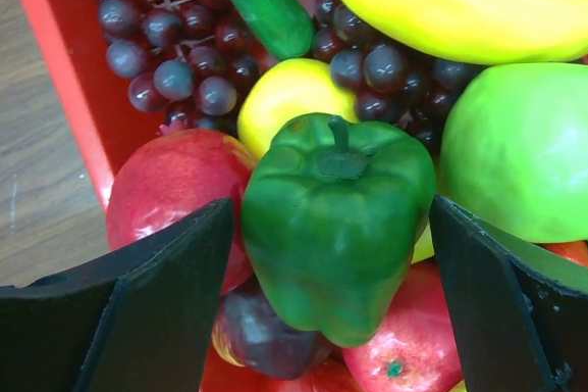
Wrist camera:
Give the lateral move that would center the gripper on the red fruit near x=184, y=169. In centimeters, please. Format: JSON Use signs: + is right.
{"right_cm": -5.8}

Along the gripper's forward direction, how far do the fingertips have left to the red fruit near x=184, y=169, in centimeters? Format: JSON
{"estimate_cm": 1.6}

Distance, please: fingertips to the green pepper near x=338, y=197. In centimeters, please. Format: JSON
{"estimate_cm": 2.2}

